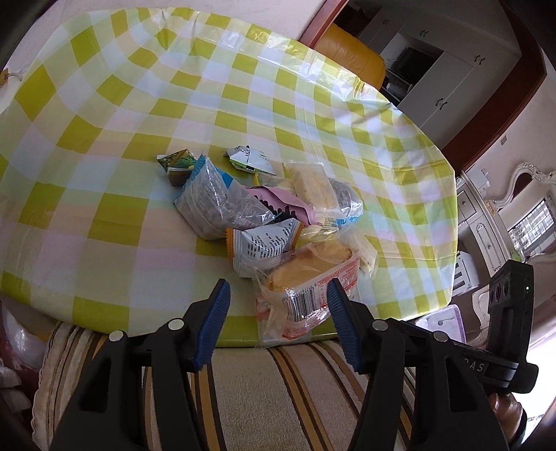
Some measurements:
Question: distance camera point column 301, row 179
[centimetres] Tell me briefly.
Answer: Estimated at 22.3 cm.

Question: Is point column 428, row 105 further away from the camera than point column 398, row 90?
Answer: No

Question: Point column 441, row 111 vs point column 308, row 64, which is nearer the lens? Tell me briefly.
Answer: Should be point column 308, row 64.

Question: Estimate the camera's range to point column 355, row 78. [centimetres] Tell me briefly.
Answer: It's 49.3 cm away.

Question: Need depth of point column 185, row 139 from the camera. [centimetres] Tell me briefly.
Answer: Maybe 25.8 cm.

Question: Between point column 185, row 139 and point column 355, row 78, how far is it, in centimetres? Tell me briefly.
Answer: Straight line: 54.2 cm.

